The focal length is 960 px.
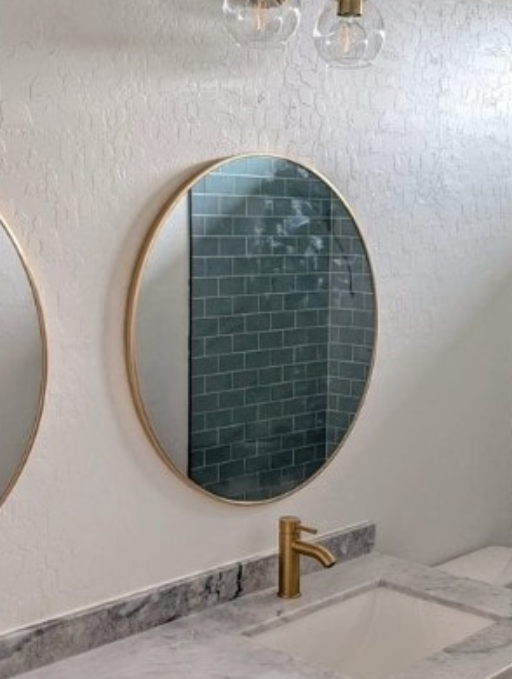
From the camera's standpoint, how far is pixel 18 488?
161cm

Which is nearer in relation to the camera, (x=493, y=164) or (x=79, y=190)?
(x=79, y=190)

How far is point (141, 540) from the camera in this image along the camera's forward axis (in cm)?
181

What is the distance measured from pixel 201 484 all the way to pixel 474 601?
629mm

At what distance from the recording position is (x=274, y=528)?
208 centimetres

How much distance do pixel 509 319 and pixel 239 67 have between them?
1220mm

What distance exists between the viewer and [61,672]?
1.61m

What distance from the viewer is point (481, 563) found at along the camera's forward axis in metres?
2.55

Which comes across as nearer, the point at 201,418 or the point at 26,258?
the point at 26,258

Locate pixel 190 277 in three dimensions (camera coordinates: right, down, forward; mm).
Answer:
(-124, -115, 1860)

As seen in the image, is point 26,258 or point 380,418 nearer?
point 26,258

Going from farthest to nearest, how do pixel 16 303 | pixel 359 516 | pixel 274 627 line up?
pixel 359 516 > pixel 274 627 > pixel 16 303

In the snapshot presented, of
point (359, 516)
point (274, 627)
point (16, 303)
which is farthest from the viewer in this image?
point (359, 516)

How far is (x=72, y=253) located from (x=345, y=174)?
76 cm

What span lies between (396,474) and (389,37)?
1029 mm

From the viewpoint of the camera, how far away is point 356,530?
7.48 feet

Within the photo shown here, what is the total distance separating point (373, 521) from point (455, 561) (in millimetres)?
361

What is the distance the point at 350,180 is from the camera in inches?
86.9

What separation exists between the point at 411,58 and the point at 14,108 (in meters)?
1.10

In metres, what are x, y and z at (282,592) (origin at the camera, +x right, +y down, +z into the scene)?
(0.06, 0.54, 1.99)

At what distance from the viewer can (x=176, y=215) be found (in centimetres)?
182

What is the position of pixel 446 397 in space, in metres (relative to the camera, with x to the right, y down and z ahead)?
(0.51, 0.16, 2.56)

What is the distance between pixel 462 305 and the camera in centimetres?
258
